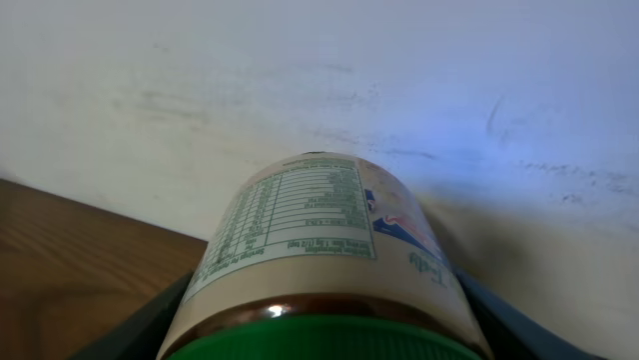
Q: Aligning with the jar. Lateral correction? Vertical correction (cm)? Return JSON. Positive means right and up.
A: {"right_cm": 0.2, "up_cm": 3.2}
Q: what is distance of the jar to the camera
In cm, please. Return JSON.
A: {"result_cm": 5.4}
